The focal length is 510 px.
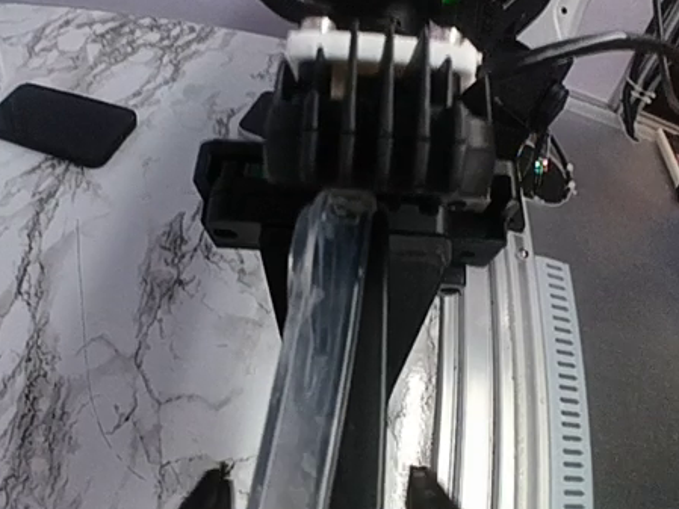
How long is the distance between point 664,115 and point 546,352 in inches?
20.79

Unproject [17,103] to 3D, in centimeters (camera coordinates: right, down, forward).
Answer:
(-31.8, -14.7, 41.9)

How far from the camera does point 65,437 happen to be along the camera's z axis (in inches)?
10.77

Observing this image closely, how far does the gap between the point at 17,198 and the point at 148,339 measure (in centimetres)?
18.1

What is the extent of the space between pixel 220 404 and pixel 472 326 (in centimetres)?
19.8

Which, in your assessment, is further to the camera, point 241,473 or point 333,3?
point 241,473

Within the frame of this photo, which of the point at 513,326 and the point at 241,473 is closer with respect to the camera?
the point at 241,473

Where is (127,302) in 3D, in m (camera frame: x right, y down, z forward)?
(-0.149, 0.035, 0.338)

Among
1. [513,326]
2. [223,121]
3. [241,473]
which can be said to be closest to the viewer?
[241,473]

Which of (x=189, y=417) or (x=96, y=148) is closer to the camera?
(x=189, y=417)

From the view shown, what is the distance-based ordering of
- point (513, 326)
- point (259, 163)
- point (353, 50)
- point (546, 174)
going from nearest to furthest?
point (353, 50) < point (259, 163) < point (513, 326) < point (546, 174)

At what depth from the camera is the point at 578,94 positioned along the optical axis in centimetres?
64.5

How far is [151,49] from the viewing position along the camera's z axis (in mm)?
523

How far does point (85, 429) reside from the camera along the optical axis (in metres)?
0.280

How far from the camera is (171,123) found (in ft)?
1.495

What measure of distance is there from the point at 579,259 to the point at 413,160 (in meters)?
0.444

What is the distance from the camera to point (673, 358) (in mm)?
406

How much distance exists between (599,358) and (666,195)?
30.1cm

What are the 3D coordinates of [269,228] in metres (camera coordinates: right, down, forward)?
(-0.020, -0.007, 0.143)

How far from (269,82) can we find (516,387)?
38.6 cm

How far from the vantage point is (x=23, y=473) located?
25.2cm

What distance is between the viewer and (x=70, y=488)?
256mm

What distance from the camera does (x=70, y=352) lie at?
307 mm
